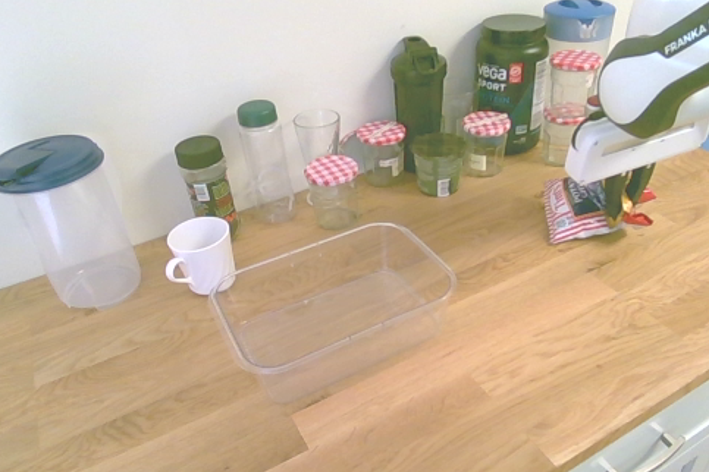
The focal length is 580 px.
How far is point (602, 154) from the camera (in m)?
0.725
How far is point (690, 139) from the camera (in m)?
0.758
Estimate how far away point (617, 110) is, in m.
0.572
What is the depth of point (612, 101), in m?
0.572
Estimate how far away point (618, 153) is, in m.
0.730
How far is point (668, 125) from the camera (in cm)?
55.9
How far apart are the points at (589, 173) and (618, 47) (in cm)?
19.9
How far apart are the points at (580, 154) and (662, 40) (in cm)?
21.8
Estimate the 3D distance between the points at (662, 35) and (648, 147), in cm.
25.4
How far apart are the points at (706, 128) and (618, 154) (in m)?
0.130
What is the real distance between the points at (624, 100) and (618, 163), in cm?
19.9
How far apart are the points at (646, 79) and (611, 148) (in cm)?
19.8
